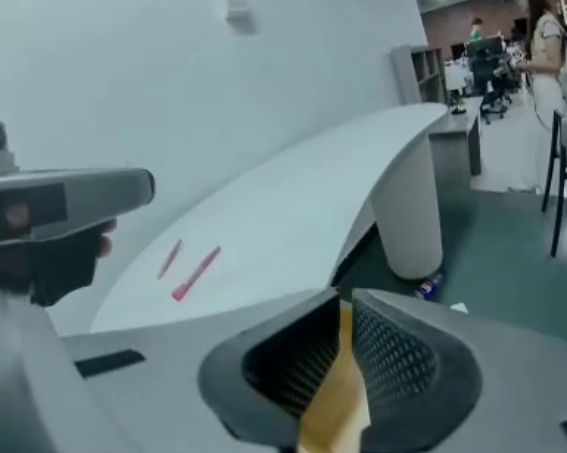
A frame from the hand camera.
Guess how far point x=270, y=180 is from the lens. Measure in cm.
In camera coordinates, point x=270, y=180 has a depth of 61.5 cm.

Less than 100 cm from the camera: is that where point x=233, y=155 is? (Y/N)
Y

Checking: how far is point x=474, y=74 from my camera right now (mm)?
Point x=474, y=74 has a depth from the camera of 1863 mm.

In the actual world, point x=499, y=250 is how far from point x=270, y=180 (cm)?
The direct distance between point x=499, y=250 and point x=270, y=180 works out to 110.0 cm.

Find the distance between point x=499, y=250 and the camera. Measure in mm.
Along the camera's viewing axis, point x=499, y=250 is 770 mm out.

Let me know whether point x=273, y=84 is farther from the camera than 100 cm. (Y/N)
N

